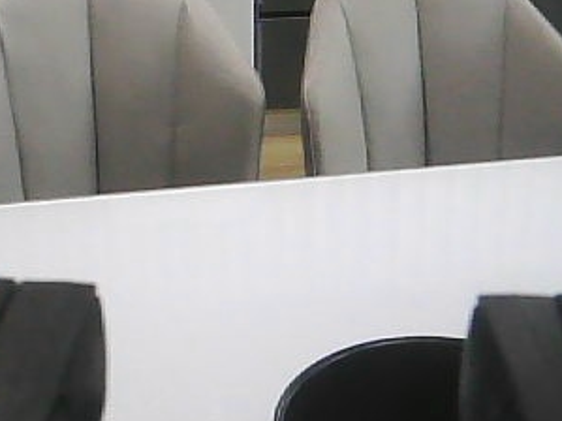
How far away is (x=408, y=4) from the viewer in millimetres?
1461

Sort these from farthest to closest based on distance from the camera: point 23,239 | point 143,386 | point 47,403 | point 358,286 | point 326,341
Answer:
1. point 23,239
2. point 358,286
3. point 326,341
4. point 143,386
5. point 47,403

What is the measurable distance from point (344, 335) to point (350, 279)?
0.09 meters

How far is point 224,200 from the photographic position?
959 millimetres

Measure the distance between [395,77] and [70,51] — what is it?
50.3 centimetres

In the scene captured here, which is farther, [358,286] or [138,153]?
[138,153]

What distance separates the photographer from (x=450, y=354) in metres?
0.52

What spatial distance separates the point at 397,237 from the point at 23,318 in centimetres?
78.2

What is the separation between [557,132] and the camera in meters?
1.41

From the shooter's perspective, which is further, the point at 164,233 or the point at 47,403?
the point at 164,233

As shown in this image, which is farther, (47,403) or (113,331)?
(113,331)

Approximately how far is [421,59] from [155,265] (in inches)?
30.99

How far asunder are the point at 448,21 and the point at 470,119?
160 mm

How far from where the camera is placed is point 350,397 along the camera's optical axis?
51.8 cm

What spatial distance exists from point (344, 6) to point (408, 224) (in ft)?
2.00

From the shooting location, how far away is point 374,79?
55.93 inches

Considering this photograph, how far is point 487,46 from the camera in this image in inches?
56.80

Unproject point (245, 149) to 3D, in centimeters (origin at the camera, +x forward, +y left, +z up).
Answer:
(134.6, 5.2, 9.0)

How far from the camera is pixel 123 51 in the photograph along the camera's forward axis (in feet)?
4.54

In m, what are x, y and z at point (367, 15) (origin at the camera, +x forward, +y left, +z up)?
(1.423, -0.136, 0.304)

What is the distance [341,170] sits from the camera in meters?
1.38

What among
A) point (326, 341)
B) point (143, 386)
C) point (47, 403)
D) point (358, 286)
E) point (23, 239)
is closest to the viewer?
point (47, 403)

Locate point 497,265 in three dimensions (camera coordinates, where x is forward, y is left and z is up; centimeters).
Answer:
(81.5, -18.9, -4.8)
